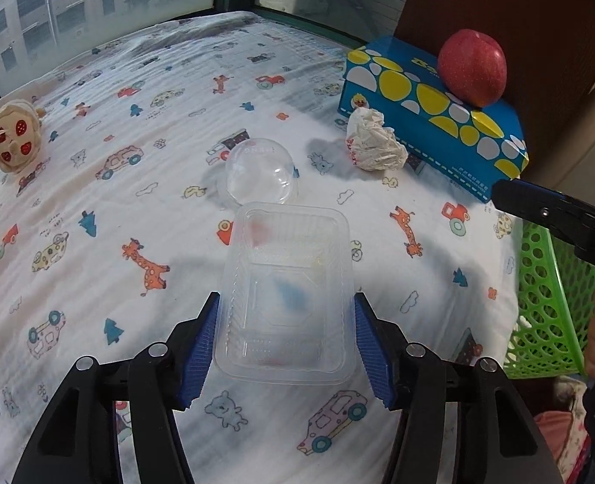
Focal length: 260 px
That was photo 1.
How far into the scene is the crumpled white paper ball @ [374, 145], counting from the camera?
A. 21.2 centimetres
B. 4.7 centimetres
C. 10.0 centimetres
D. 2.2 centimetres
A.

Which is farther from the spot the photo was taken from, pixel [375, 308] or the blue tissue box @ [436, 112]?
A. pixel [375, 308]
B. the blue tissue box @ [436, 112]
B.

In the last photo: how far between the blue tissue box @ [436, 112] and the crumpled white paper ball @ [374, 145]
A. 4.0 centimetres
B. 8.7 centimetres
B.

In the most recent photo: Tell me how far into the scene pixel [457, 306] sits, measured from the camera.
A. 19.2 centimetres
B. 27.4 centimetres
A.

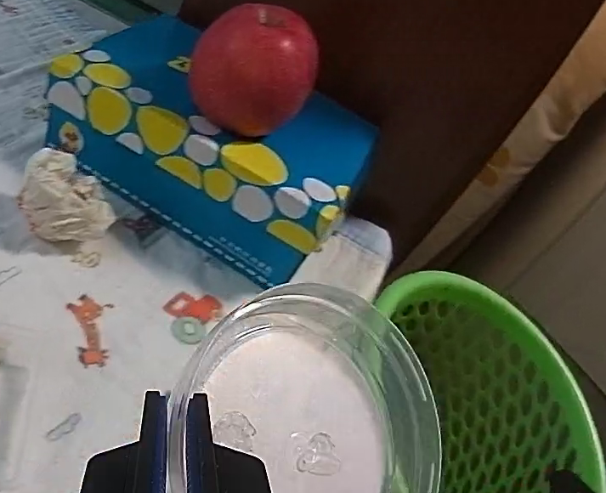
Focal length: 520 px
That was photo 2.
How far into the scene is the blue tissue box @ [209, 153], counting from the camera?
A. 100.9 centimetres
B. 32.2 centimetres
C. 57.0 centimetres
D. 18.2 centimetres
B.

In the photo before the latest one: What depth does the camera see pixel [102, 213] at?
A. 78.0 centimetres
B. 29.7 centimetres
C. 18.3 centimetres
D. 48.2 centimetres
C.

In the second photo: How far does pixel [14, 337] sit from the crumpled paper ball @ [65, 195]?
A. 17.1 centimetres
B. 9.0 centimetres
B.

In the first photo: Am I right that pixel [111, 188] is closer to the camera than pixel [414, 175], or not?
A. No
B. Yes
B.

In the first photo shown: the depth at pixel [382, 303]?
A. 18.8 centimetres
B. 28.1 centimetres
A.

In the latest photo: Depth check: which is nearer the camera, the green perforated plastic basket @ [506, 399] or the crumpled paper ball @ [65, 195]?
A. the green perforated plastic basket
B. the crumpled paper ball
B.

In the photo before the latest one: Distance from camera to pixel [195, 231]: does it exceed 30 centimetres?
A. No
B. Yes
A.

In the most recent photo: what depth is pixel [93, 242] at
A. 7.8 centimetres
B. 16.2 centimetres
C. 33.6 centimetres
C.

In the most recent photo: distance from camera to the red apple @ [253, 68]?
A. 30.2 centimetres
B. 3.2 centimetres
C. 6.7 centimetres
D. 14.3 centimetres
A.

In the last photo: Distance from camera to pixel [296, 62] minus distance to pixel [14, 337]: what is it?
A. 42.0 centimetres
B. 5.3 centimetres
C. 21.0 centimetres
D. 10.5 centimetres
B.

